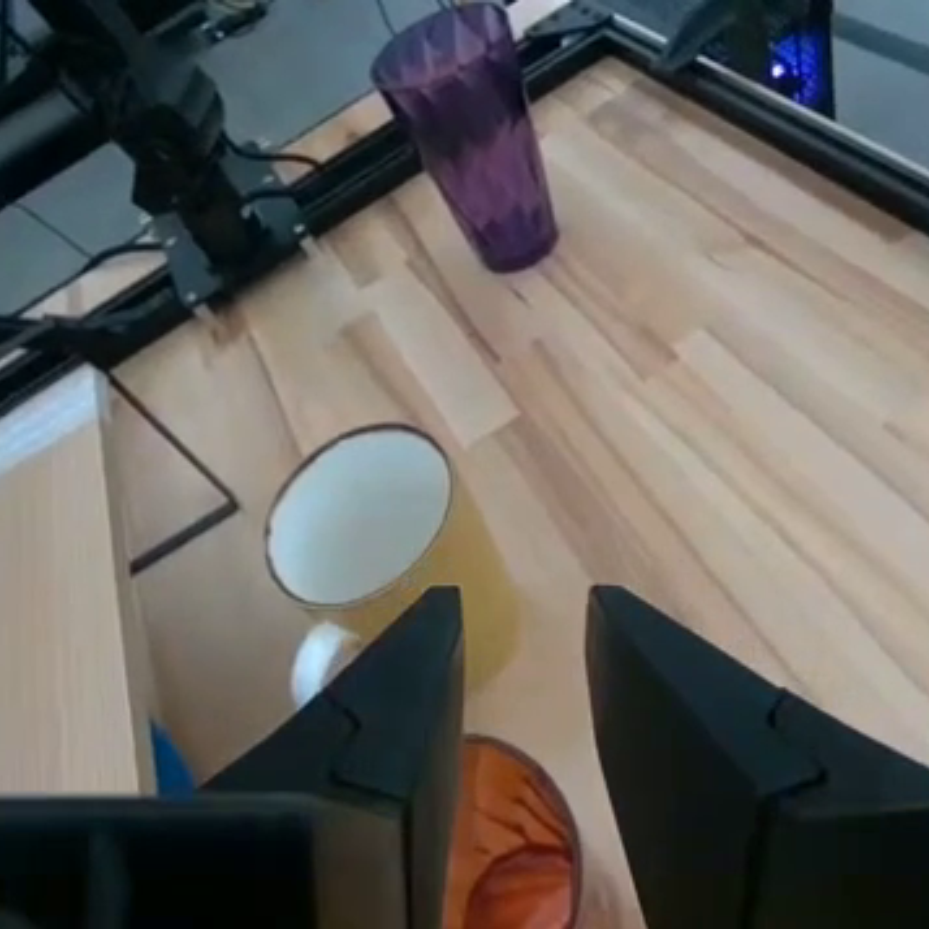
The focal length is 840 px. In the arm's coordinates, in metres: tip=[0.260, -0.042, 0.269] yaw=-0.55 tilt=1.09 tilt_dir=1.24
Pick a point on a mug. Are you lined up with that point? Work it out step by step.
Mug: at (378, 534)
Spot straight below the gripper: below the image
Offset right in the image ≈ -0.123 m
Offset up in the image ≈ 0.162 m
Image right, in the arm's axes = (cos(yaw), sin(yaw)) = (cos(-0.55), sin(-0.55)) = (0.853, -0.523)
Image up, in the arm's axes = (-sin(yaw), cos(yaw)) = (0.523, 0.853)
Move = offset right * image right + offset up * image up = -0.123 * (0.853, -0.523) + 0.162 * (0.523, 0.853) = (-0.020, 0.203) m
Goal = tip + move = (0.260, -0.042) + (-0.020, 0.203) = (0.240, 0.161) m
Length of the move = sqrt((-0.020)^2 + 0.203^2) = 0.204 m
Lined up (within 0.02 m)? 0.204 >= 0.02, so no
